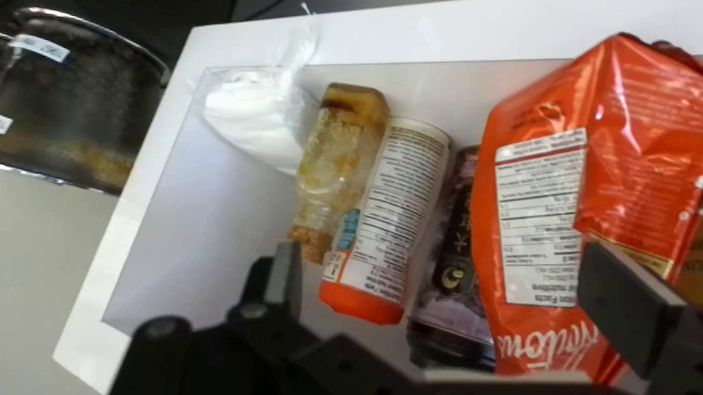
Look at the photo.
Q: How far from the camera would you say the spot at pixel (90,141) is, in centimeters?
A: Looks like 41.0cm.
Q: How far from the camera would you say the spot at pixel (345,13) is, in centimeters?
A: Looks like 33.3cm.
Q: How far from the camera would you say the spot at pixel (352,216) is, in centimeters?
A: Looks like 35.2cm.
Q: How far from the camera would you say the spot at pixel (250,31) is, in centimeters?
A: Looks like 38.4cm.
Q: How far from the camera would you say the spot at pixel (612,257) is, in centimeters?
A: Looks like 14.6cm.
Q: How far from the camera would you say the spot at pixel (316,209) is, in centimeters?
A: Looks like 32.8cm.
